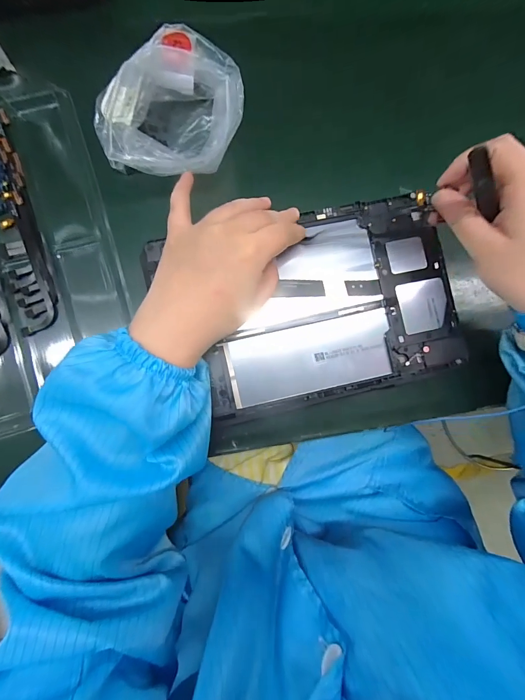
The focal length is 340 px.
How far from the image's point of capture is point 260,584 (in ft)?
0.907

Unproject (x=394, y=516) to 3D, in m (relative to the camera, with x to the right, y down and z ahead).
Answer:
(0.147, 0.185, 0.374)

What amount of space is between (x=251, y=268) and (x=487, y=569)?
0.822ft

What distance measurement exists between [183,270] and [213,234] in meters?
0.030

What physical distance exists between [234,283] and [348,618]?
0.752 ft

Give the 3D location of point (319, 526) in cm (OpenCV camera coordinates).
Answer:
(6.0, 18.5, 35.3)

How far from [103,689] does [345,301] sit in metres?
0.294

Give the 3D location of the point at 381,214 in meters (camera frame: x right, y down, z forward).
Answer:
(0.099, -0.113, 0.281)

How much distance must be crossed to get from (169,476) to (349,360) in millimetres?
162

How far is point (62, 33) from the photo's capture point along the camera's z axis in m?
0.314

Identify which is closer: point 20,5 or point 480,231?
point 480,231

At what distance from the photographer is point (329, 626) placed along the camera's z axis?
221mm

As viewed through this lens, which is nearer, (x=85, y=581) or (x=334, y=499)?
(x=85, y=581)

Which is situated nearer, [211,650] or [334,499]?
[211,650]

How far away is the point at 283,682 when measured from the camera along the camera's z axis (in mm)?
213

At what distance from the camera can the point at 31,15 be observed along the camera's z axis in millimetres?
295

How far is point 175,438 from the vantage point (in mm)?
230

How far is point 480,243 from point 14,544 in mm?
375

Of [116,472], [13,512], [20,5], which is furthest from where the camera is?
[20,5]

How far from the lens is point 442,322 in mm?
282

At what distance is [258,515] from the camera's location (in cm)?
32.9

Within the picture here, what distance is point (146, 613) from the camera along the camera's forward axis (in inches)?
8.69

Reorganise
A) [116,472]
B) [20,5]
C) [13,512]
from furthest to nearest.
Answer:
[20,5] → [13,512] → [116,472]
